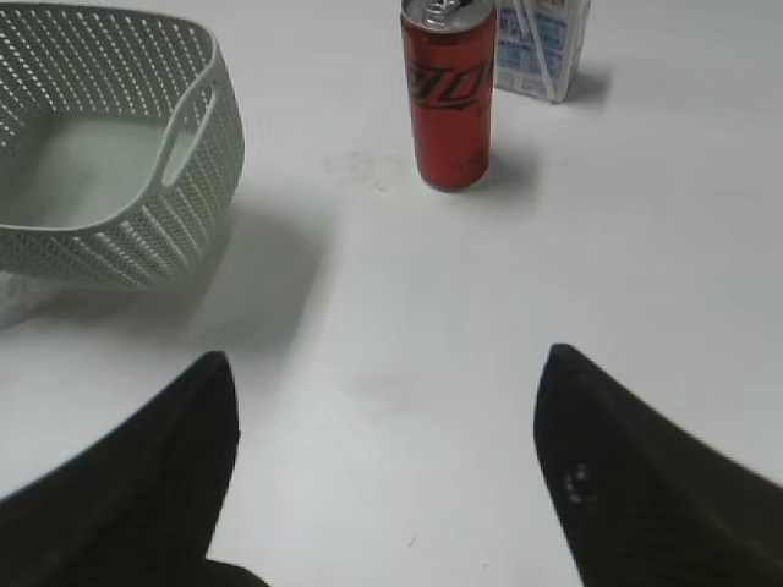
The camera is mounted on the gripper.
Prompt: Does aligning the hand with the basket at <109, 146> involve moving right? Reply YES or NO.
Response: NO

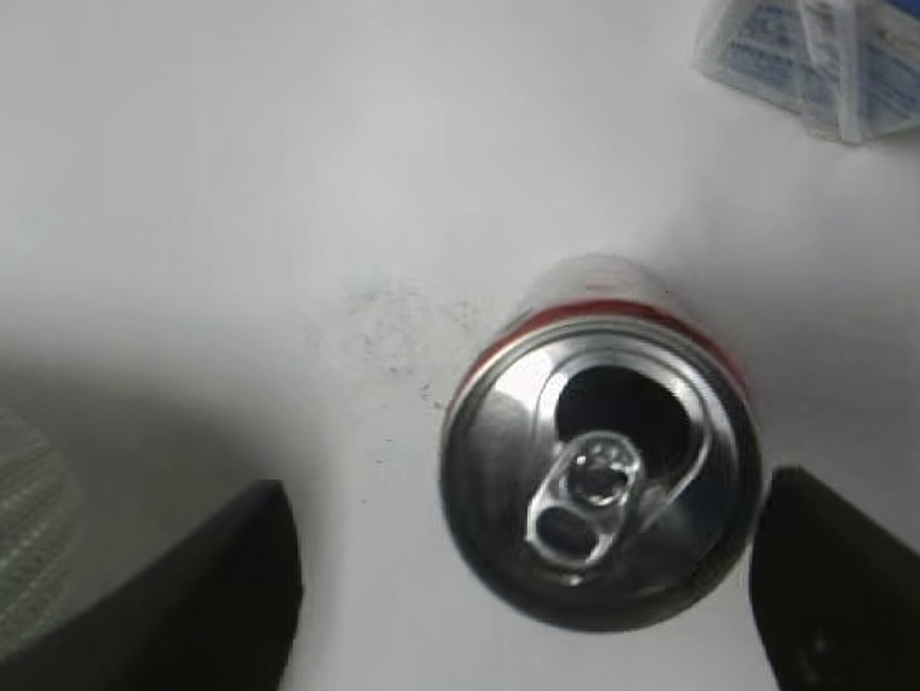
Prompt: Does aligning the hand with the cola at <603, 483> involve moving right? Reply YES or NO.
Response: YES

